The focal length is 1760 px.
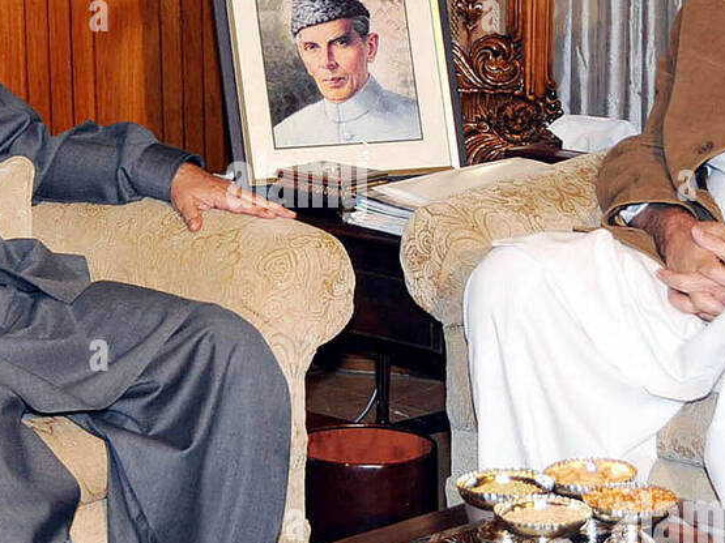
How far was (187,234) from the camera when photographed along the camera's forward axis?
2.86 m

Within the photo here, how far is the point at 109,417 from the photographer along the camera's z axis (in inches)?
102

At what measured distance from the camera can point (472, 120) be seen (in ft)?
12.5

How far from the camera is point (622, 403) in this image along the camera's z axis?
110 inches

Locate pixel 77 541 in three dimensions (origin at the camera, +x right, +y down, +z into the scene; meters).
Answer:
(-0.40, 0.38, 2.49)

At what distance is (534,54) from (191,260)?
1.29 meters

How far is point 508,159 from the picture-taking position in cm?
339

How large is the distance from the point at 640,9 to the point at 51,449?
7.07 feet

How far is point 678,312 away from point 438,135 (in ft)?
3.17

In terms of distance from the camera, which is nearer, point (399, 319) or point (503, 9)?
point (399, 319)

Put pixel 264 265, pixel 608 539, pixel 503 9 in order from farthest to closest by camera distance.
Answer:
1. pixel 503 9
2. pixel 264 265
3. pixel 608 539

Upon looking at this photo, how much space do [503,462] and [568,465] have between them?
0.72m

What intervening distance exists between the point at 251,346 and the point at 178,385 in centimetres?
12

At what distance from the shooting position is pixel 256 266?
2736 mm

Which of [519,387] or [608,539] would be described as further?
[519,387]

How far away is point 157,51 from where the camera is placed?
12.8ft

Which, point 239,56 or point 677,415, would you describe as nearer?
point 677,415

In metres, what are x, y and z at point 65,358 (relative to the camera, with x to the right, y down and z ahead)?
(-0.44, 0.13, 2.57)

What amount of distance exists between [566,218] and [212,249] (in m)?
0.65

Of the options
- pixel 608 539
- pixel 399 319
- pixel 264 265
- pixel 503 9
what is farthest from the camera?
pixel 503 9

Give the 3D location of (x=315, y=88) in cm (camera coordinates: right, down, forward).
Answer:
(-10, -37, 358)

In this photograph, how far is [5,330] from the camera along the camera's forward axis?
8.77 ft

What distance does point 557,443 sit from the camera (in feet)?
9.25
